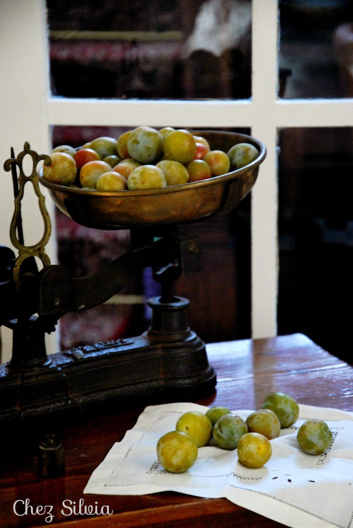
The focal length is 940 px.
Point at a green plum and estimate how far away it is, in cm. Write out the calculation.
Position in the image: (177, 451)
Edges: (168, 432), (184, 471)
Size in the image = √((184 - 168)² + (471 - 432)²) = 42 px
True size ≈ 4.1 cm
Depth = focal length × true size / size in the image = 940 × 4.1 / 42 = 91.8 cm
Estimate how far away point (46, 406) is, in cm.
100.6
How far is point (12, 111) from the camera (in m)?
1.334
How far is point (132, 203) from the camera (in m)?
0.979
